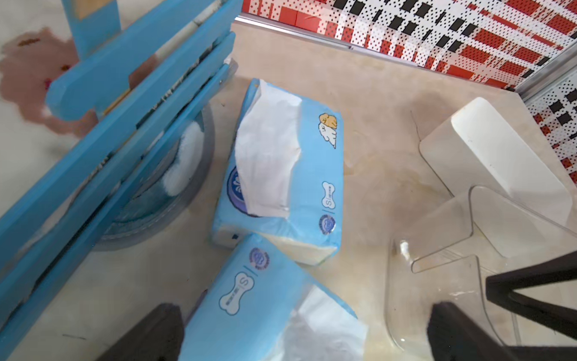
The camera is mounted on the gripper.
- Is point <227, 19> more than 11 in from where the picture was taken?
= No
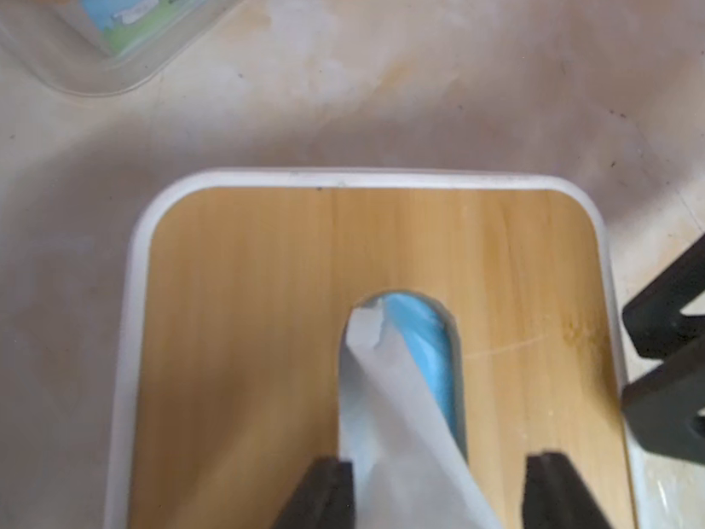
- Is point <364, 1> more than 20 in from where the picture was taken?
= No
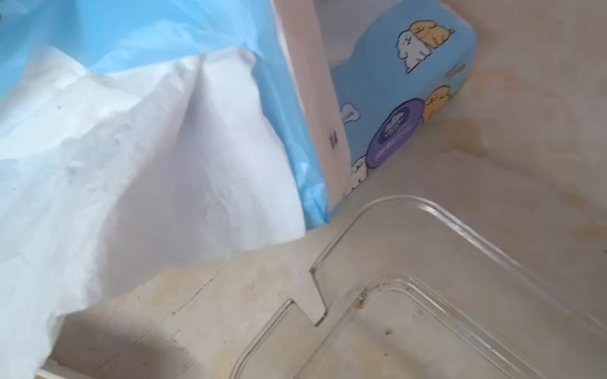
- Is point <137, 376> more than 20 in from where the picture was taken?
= No
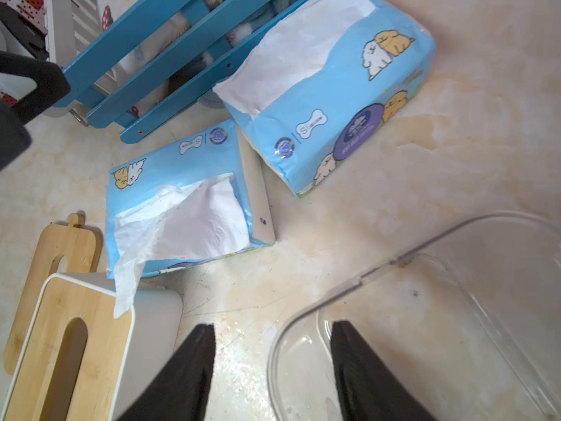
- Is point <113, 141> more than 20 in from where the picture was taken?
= No
